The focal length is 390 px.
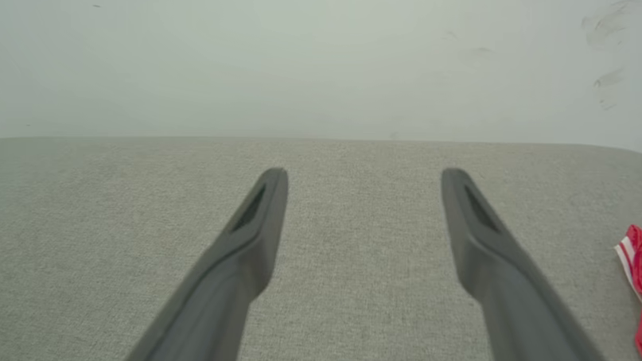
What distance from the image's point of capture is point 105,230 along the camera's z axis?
39.2cm

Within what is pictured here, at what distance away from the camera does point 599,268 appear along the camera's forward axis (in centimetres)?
29.2

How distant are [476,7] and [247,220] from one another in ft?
1.959

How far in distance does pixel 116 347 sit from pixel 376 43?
53.3 cm

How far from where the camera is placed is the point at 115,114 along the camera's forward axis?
0.809m

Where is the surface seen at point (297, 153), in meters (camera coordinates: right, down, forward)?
(-0.029, -0.035, 0.494)

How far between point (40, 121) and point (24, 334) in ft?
2.357

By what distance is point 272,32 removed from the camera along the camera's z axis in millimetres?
648

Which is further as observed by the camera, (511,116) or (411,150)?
(511,116)

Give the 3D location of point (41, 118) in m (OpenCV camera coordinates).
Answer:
(-0.589, -0.134, 0.859)

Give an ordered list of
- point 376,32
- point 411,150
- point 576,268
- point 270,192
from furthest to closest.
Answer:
point 376,32 → point 411,150 → point 576,268 → point 270,192

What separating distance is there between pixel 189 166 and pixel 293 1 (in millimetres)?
319

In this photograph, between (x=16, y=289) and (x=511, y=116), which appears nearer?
(x=16, y=289)

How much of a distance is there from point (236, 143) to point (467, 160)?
307mm

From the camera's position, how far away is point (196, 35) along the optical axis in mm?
679

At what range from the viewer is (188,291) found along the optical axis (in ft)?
0.248

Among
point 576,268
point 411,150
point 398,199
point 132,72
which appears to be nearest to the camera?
point 576,268

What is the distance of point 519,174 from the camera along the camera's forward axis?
409mm

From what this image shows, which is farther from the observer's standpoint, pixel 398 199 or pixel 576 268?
pixel 398 199

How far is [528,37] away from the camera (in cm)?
56.3

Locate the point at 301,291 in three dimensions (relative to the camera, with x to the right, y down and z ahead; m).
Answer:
(-0.015, 0.084, 0.304)

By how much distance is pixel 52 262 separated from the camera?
36.1cm

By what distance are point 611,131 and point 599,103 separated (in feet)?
0.201
